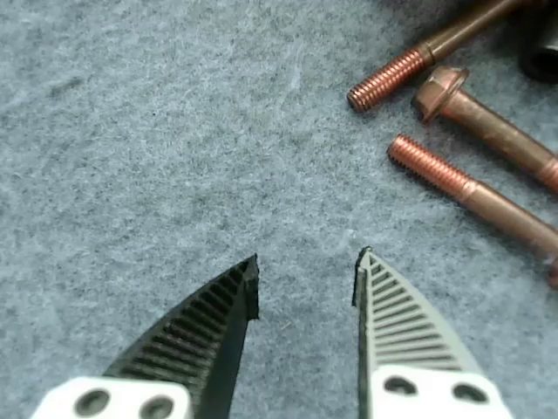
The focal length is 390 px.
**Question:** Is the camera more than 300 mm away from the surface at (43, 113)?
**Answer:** no

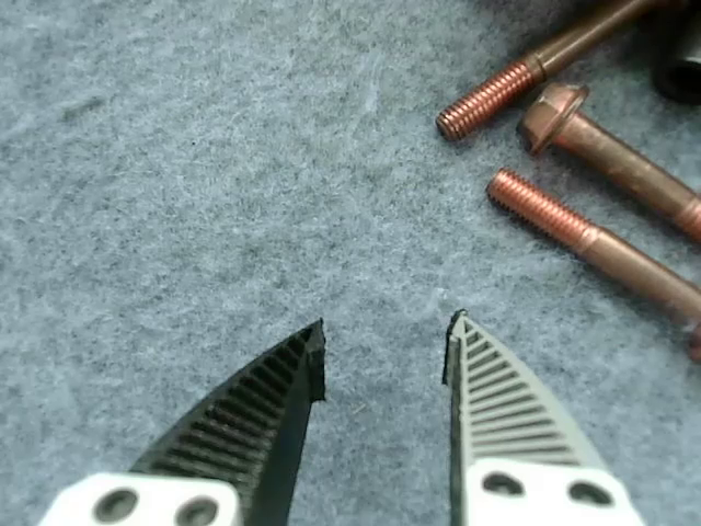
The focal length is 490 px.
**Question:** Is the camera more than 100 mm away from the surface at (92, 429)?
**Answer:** yes

